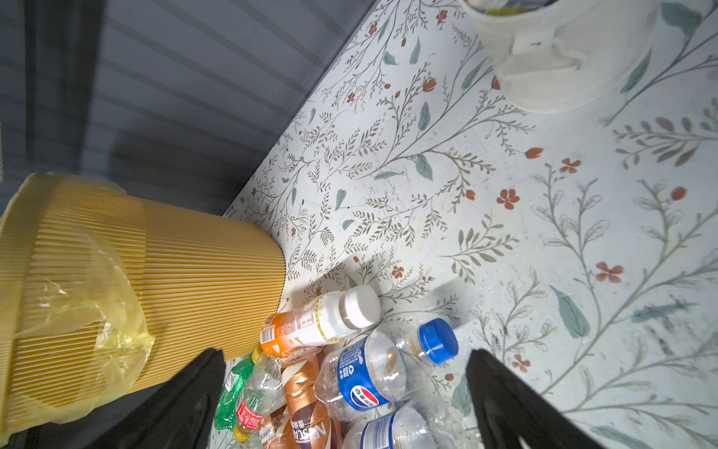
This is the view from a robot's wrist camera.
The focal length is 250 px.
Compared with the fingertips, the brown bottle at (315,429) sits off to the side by 3 cm to the left.
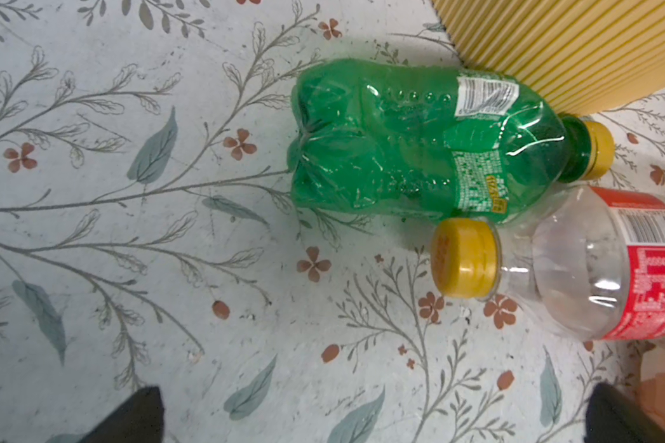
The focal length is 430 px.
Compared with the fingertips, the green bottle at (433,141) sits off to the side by 3 cm to the right.
